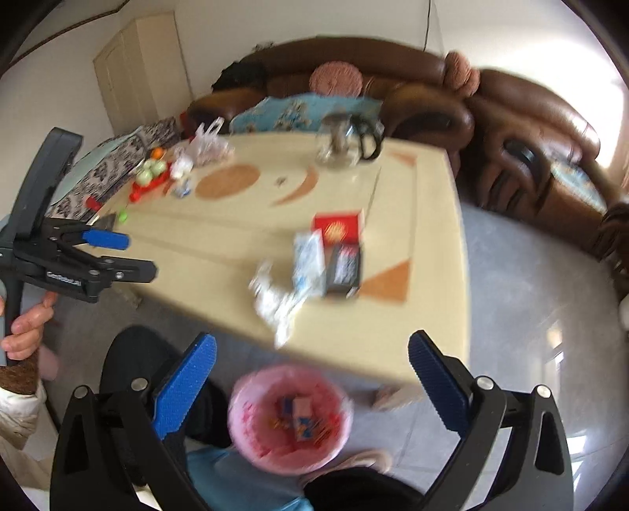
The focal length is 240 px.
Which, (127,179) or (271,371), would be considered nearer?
(271,371)

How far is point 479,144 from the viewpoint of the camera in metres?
0.963

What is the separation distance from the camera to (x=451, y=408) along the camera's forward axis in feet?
0.222

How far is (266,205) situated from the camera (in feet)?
1.808

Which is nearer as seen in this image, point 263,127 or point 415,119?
point 415,119

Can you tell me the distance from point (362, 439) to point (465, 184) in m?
1.578

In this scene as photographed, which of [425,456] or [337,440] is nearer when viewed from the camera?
[337,440]

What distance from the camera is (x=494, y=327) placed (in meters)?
0.738

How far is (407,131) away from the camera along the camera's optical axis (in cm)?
102.3

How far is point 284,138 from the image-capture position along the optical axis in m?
0.832

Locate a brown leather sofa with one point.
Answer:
[511, 130]

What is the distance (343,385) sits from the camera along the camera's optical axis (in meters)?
0.698

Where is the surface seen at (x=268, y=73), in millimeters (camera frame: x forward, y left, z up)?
(1487, 351, 1565)

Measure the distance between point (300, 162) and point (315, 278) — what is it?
0.474 m

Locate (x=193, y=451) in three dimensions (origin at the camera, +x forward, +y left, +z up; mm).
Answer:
(436, 310, -487)

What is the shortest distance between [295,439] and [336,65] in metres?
1.987

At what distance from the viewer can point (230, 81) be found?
4.562ft

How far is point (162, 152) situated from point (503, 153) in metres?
1.668
